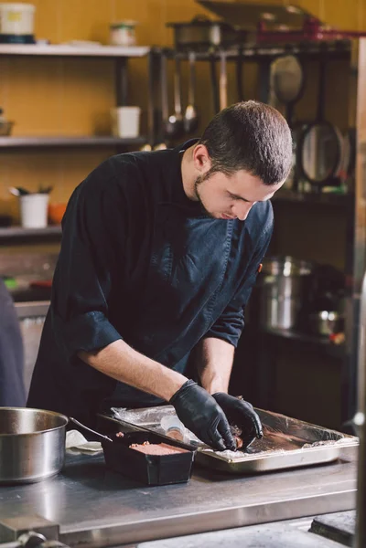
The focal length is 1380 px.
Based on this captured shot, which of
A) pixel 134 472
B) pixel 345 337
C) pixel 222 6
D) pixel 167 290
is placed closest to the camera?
pixel 134 472

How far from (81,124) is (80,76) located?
0.81 feet

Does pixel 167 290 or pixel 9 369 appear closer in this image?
pixel 167 290

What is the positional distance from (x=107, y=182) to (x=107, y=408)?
53 cm

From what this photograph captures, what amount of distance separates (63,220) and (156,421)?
1.70ft

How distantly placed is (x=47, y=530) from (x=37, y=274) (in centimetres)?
461

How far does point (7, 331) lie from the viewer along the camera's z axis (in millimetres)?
4061

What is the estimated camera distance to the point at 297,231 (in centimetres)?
689

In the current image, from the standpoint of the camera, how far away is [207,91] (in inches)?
285

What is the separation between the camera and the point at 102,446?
2.81m

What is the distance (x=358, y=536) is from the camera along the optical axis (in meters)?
1.64

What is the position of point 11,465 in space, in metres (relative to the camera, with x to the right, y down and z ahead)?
(-0.32, 0.35, 2.54)

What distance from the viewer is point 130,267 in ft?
10.4

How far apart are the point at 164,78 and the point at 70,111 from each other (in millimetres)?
577

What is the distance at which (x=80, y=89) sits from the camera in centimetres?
702

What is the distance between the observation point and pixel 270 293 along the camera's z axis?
19.9 ft

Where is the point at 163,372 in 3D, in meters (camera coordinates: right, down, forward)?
(-0.04, 0.21, 2.91)

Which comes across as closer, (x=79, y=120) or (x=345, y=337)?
(x=345, y=337)

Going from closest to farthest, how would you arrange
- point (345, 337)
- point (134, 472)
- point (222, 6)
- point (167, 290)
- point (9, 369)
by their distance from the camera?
point (134, 472) → point (167, 290) → point (9, 369) → point (345, 337) → point (222, 6)

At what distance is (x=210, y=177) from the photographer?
9.76ft

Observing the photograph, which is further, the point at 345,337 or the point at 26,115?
the point at 26,115

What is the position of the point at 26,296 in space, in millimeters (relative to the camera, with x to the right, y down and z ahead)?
(-716, 102, 6294)

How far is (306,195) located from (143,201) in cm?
288
